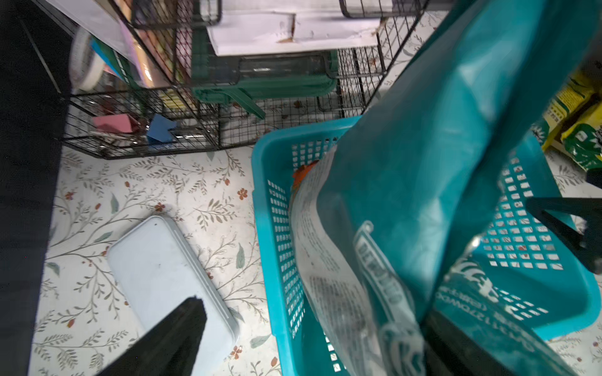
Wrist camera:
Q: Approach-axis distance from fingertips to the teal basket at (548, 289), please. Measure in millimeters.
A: 116 millimeters
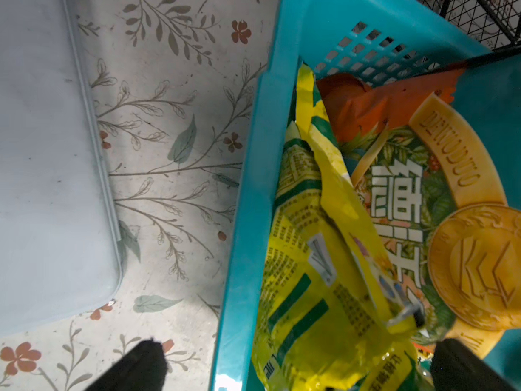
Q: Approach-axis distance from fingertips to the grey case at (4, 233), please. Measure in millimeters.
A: 58 millimeters
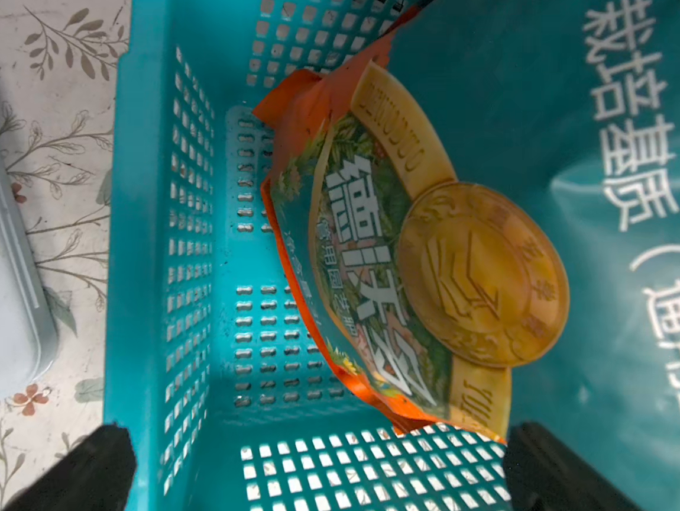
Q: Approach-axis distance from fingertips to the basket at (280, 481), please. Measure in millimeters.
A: 63 millimeters
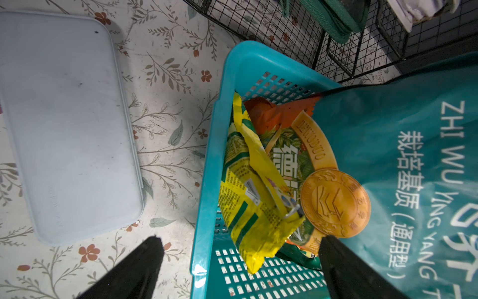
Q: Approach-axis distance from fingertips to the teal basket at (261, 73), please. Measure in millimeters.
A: 137 millimeters
